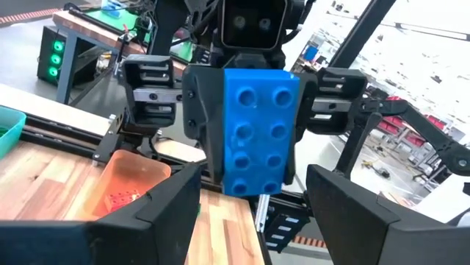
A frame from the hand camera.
> If the red block at (118, 199) slid straight away from the gripper, which way would it move across this image, left or right?
Left
> Which is nearer to bumping into the bottom border of the picture: the red block at (118, 199) or the blue block at (261, 90)?
The red block
> In an upside-down mirrored copy of this picture, flipped only top to bottom, which half holds the red block at (118, 199): left or right?
Left
> In OpenGL-style texture coordinates with v = 0 at the bottom of the image, which has the greater v, the blue block at (261, 90) or the red block at (118, 199)?
The blue block
